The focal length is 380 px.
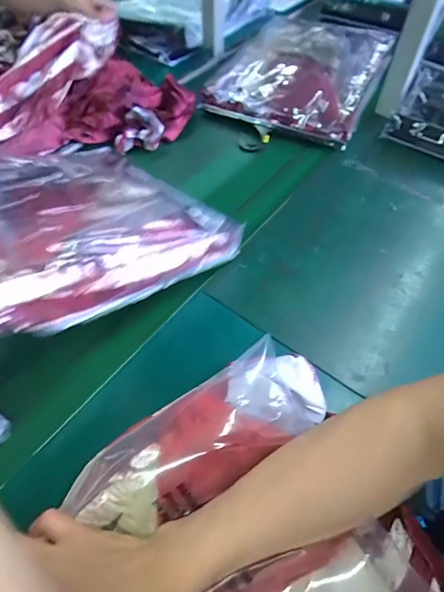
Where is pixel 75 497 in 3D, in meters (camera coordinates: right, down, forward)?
(-0.132, 0.182, 0.343)

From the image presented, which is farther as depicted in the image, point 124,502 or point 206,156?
point 206,156

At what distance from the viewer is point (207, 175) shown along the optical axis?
78.4 cm

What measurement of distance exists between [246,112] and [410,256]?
43.8 centimetres

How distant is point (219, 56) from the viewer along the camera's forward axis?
0.919 m

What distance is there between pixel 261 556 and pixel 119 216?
358 mm

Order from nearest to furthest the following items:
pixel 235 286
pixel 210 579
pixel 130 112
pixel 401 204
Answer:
pixel 210 579, pixel 235 286, pixel 401 204, pixel 130 112

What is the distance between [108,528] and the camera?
0.323 m

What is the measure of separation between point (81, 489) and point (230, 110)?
711 millimetres

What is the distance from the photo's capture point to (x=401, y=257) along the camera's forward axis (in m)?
0.560

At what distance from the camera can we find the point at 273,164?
2.375 feet

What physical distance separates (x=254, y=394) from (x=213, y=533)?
136 millimetres

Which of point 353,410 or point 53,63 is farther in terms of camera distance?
point 53,63

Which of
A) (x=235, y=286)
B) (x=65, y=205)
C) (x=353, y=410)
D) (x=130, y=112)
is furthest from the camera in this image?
(x=130, y=112)

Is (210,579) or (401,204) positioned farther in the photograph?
(401,204)

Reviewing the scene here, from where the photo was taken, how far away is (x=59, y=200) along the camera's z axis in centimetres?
40.6

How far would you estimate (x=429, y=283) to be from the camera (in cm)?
53.2

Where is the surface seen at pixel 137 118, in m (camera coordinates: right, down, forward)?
(-0.156, -0.326, 0.700)

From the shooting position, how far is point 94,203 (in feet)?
1.400

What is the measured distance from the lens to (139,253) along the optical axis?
41.4cm

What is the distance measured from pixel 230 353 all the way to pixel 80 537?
24.6 centimetres

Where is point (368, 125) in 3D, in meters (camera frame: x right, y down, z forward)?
(0.273, -0.318, 0.710)

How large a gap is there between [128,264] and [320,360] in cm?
25.4
